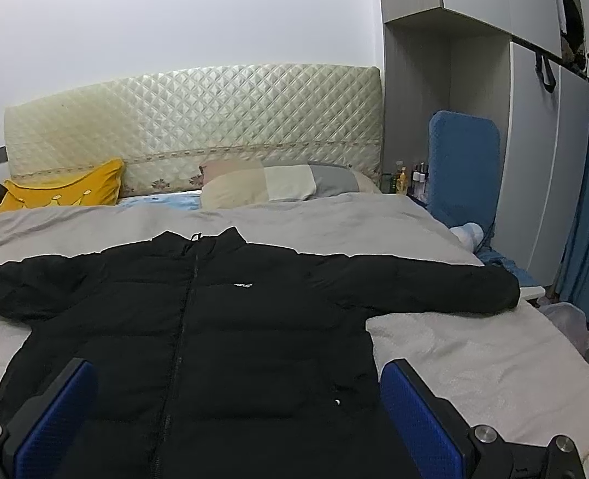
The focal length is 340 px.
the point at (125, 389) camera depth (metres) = 0.361
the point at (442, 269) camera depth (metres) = 0.638
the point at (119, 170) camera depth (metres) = 1.227
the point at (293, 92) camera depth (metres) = 1.303
